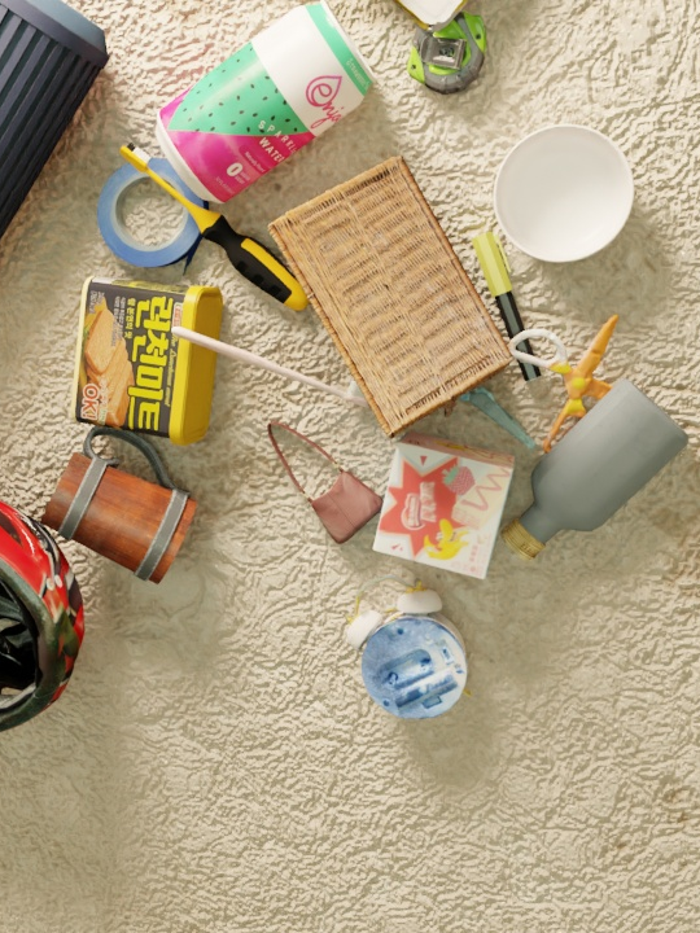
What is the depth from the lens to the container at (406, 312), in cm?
92.4
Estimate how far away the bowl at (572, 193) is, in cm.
92.3
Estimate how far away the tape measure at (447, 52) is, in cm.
93.1
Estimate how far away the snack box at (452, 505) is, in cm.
96.5
